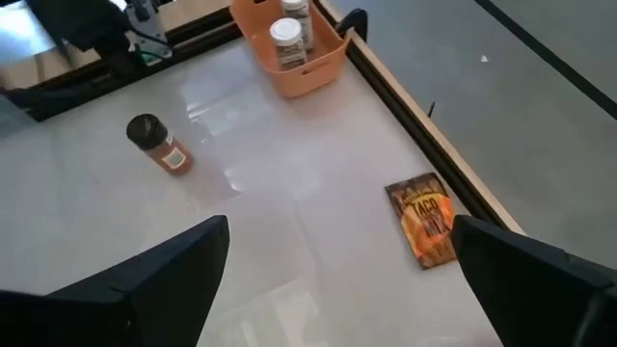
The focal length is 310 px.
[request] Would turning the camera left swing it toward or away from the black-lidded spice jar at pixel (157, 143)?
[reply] toward
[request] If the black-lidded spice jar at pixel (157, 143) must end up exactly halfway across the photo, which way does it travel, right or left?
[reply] right
